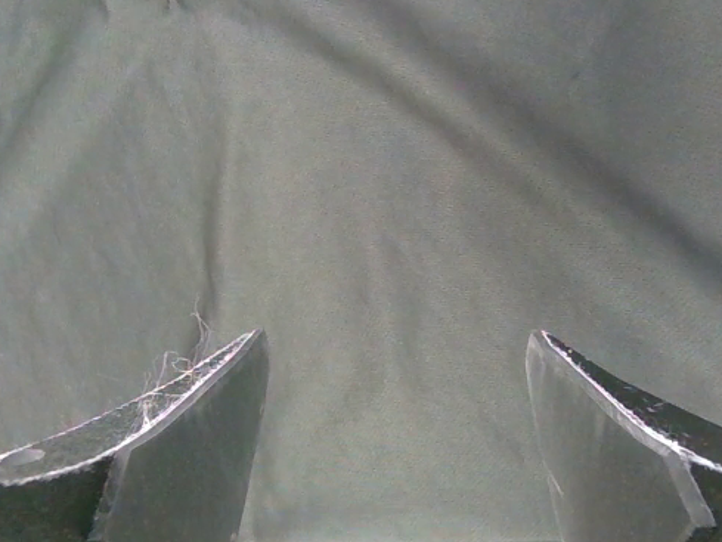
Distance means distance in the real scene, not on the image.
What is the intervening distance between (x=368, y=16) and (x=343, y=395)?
0.157m

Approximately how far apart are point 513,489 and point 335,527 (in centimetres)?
9.3

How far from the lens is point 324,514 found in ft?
0.920

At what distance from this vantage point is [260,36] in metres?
0.233

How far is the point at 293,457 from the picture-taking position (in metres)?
0.279

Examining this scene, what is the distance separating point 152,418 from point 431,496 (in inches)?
7.41

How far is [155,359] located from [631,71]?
0.823ft

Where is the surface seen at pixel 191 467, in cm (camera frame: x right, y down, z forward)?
(-2.8, 3.3, 9.8)

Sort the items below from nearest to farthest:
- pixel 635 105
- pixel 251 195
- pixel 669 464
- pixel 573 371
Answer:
pixel 669 464, pixel 573 371, pixel 635 105, pixel 251 195

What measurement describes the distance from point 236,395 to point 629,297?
0.145 meters

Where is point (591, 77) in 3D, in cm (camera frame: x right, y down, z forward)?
(7.7, -6.5, 18.8)

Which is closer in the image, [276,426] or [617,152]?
[617,152]

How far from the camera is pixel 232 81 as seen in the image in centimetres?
24.4

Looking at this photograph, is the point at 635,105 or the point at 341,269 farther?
the point at 341,269

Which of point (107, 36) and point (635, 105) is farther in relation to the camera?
point (107, 36)

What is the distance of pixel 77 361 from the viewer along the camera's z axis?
0.323 m

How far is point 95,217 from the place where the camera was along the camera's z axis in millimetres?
293

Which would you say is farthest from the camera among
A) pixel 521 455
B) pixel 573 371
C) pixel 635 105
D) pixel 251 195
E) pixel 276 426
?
pixel 276 426

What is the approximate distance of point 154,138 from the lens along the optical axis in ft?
0.875

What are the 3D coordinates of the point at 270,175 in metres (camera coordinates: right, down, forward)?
(-0.038, -0.040, 0.247)

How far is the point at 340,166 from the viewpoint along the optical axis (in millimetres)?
233

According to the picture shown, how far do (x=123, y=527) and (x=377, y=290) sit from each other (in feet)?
0.559

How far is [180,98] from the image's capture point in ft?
0.838
